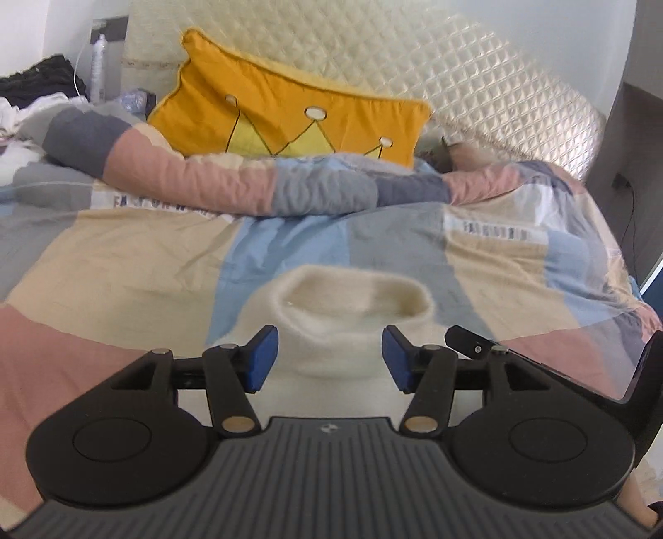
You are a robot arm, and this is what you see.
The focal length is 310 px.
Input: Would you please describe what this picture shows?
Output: A black gripper with blue-padded fingers is in front of a bed with a cream garment lying on a colourful patchwork-style cover, with a yellow-orange pillow and a quilted headboard behind.
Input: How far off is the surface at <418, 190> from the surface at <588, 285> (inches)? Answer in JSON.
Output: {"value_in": 16.8}
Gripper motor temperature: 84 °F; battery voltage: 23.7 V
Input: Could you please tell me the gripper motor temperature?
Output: The gripper motor temperature is 84 °F.
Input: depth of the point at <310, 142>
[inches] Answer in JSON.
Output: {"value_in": 22.1}
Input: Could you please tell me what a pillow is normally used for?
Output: Resting one's head on
